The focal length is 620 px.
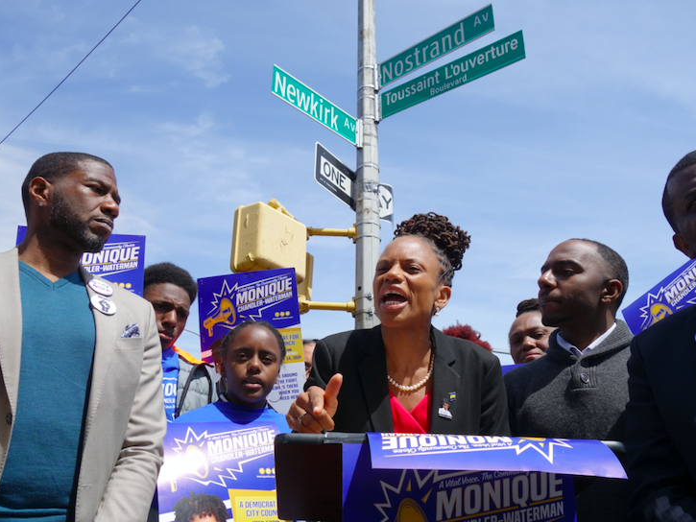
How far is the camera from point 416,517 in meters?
1.59

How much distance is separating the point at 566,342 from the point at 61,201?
2.46 meters

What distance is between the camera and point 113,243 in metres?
4.92

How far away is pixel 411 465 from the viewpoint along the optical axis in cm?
147

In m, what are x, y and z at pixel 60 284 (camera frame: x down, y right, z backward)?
(0.10, -1.18, -2.55)

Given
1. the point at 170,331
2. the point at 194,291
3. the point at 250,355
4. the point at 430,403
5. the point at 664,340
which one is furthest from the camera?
the point at 194,291

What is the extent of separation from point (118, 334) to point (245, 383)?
57.5 inches

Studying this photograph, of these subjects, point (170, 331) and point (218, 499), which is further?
point (170, 331)

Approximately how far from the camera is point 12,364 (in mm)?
2187

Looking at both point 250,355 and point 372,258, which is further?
point 372,258

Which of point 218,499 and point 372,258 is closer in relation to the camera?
point 218,499

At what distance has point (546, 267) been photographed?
10.9 ft

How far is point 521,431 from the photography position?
2917 millimetres

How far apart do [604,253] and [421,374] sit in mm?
1297

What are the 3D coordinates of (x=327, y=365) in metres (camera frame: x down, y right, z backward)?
(0.44, -0.08, -2.61)

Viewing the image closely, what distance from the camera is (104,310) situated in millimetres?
2525

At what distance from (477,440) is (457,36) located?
17.0 feet

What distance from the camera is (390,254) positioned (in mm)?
2941

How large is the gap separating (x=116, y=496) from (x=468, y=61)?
5.01 m

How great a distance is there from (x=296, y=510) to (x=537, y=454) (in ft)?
2.22

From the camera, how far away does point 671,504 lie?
180cm

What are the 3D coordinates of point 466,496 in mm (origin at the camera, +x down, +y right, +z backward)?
(607, 304, -1610)

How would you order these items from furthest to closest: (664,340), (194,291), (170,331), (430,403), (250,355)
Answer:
(194,291)
(170,331)
(250,355)
(430,403)
(664,340)
